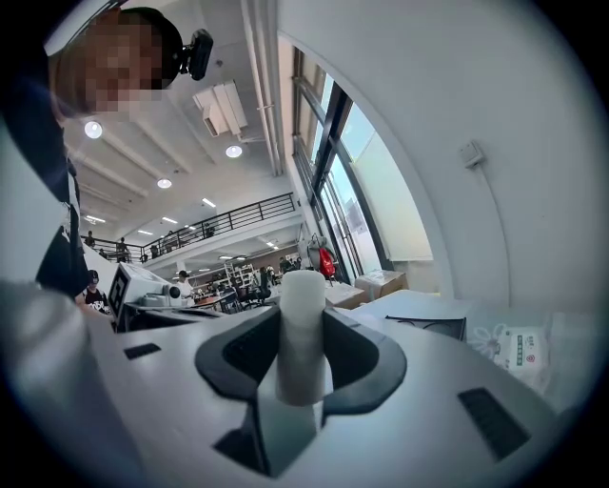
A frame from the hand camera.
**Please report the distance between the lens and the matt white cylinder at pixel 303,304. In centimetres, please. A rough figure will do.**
Estimated at 10 cm.

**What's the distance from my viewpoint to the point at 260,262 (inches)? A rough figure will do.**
Somewhere near 210 in.

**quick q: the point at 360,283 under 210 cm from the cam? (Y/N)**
Y

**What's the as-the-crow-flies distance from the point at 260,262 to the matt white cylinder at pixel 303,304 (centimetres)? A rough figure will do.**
Roughly 557 cm in a straight line.

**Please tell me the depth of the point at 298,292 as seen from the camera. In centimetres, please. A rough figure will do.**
Looks like 10 cm.

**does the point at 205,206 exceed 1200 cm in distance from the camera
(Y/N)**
N

